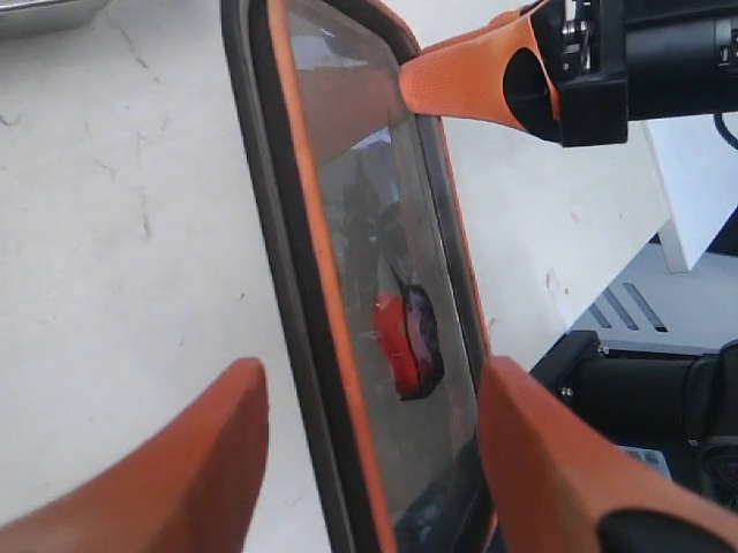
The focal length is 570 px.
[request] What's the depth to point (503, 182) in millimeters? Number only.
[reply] 494
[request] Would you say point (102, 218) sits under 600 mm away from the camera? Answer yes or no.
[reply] yes
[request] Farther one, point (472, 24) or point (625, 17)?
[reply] point (472, 24)
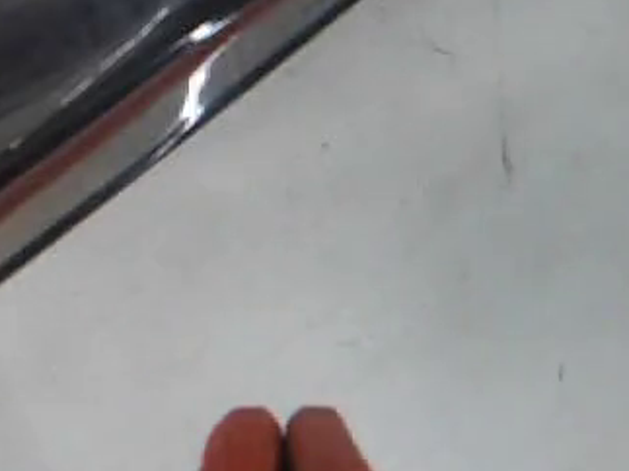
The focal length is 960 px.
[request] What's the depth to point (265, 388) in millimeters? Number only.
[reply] 219
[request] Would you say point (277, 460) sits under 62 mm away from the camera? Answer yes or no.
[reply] no
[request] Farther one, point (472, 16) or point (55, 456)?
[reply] point (472, 16)
